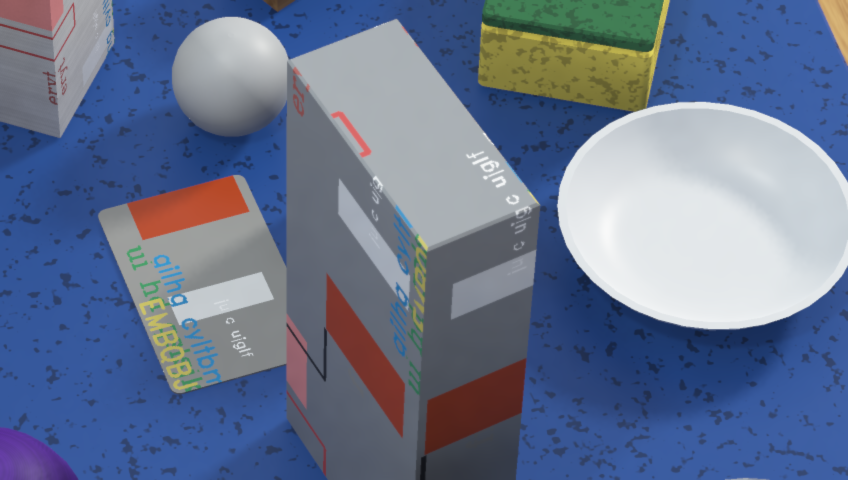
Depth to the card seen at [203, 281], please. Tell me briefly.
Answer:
Approximately 1134 mm.
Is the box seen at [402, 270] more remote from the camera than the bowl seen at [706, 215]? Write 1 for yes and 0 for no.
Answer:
0
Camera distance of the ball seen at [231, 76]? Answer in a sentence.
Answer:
It's 1148 mm away.
